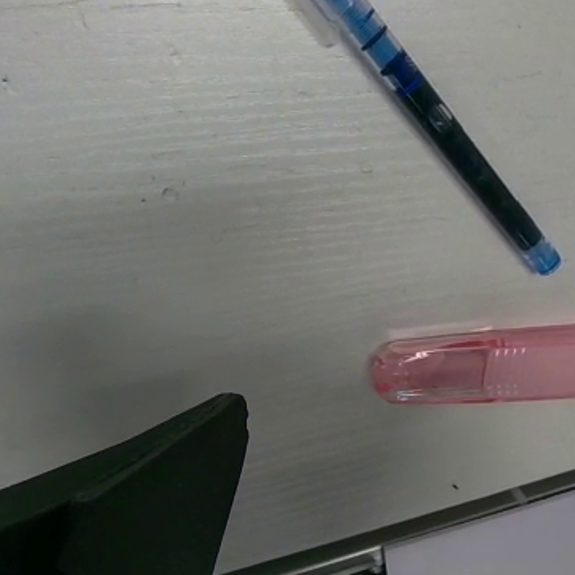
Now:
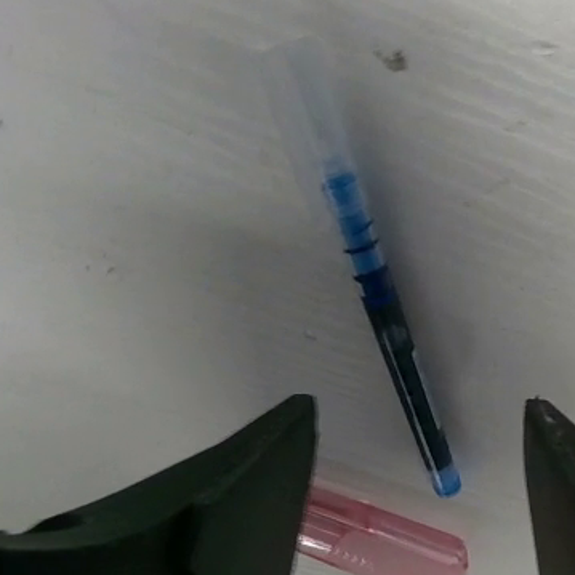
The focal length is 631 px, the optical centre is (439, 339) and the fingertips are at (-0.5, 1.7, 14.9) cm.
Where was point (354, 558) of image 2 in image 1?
[505, 386]
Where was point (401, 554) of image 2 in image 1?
[542, 359]
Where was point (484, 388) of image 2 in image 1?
[533, 145]
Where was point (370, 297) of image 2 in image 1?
[402, 86]
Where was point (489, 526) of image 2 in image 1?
out of view
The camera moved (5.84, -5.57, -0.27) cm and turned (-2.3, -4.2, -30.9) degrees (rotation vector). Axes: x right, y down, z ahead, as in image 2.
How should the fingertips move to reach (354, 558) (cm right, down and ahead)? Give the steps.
In image 1: (505, 386)
Lens distortion: small
Corrected for the turn = (505, 386) rotated by (2.3, 4.2, 30.9) degrees = (523, 402)
Shift in x = 523 - 354 = 169 px
Pixels from centre = 523 - 439 = 84 px
Depth = (focal length * move right - pixels from centre * move ahead) / shift = (631 * 5.84 - 84 * (-0.27)) / 169 = (3685.04 - (-22.68)) / 169 = 3707.72 / 169 = 21.9 cm
Right of the camera = (x - centre x) * depth / focal length = (354 - 439) * 21.9 / 631 = -3.0 cm
Down from the camera = (y - centre y) * depth / focal length = (558 - 339) * 21.9 / 631 = 7.6 cm
From the fingertips = (right, down, depth) - fingertips = (-3.0, 7.6, 21.9) - (-0.5, 1.7, 14.9) = (-2.5, 5.9, 7.0) cm
If I closed now, would that point be between the fingertips? no
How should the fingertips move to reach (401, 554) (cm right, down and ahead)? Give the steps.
In image 1: (542, 359)
Lens distortion: small
Corrected for the turn = (542, 359) rotated by (2.3, 4.2, 30.9) degrees = (569, 398)
Shift in x = 569 - 401 = 168 px
Pixels from centre = 569 - 439 = 130 px
Depth = (focal length * move right - pixels from centre * move ahead) / shift = (631 * 5.84 - 130 * (-0.27)) / 168 = (3685.04 - (-35.1)) / 168 = 3720.14 / 168 = 22.1 cm
Right of the camera = (x - centre x) * depth / focal length = (401 - 439) * 22.1 / 631 = -1.3 cm
Down from the camera = (y - centre y) * depth / focal length = (554 - 339) * 22.1 / 631 = 7.5 cm
From the fingertips = (right, down, depth) - fingertips = (-1.3, 7.5, 22.1) - (-0.5, 1.7, 14.9) = (-0.8, 5.8, 7.2) cm
If I closed now, would that point be between the fingertips? no
